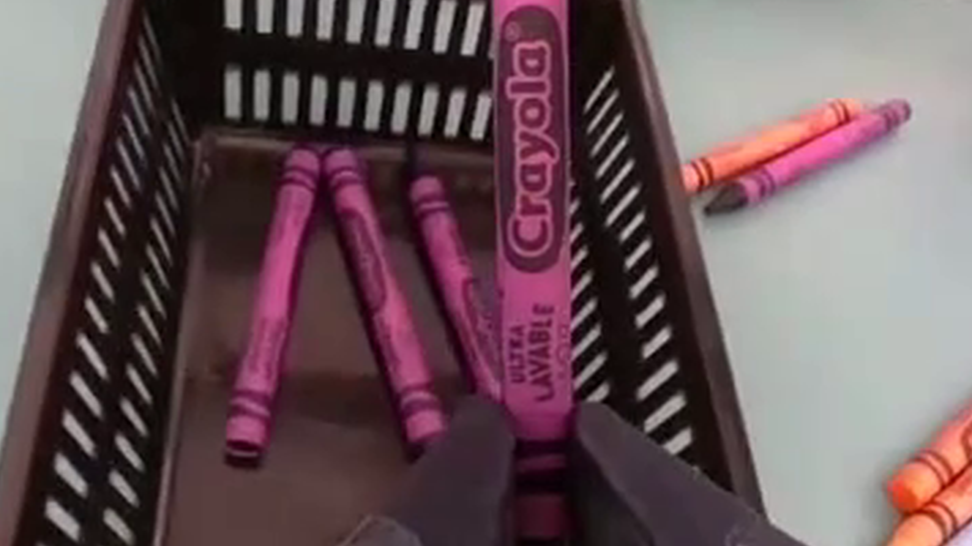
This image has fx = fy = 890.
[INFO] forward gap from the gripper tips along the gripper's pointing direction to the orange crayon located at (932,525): 3 inches.
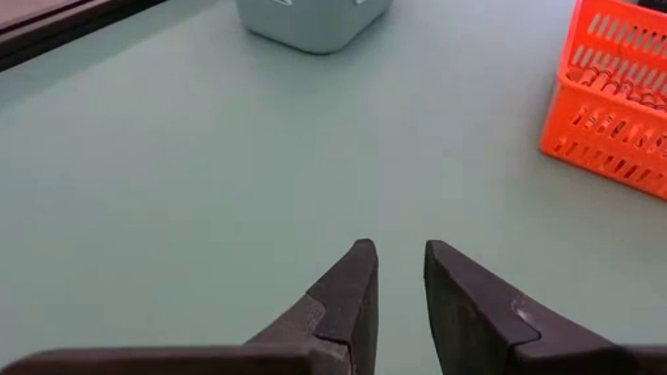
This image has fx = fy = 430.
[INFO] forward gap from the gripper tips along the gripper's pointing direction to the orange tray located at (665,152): 5 inches.
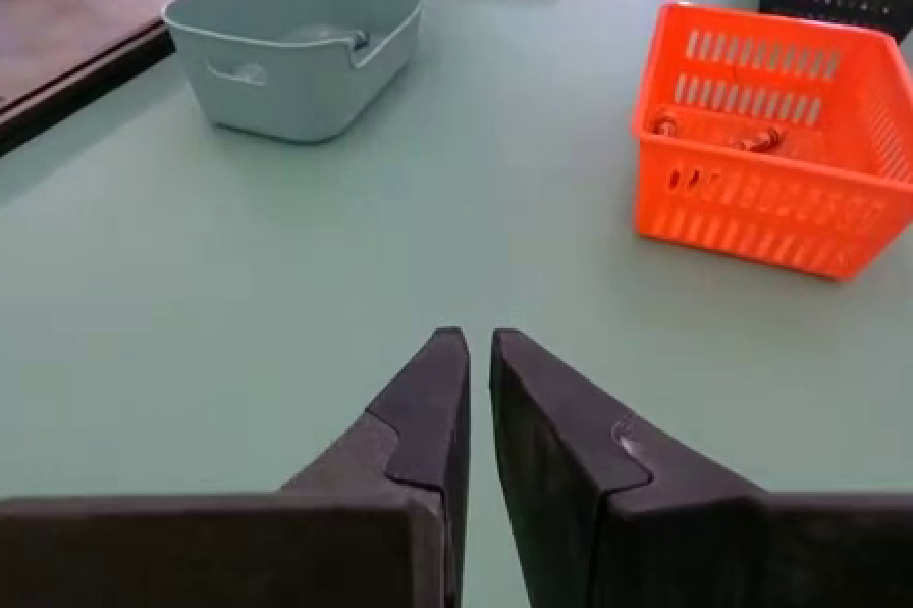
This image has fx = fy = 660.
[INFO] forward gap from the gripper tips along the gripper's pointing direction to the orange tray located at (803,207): 6 inches.
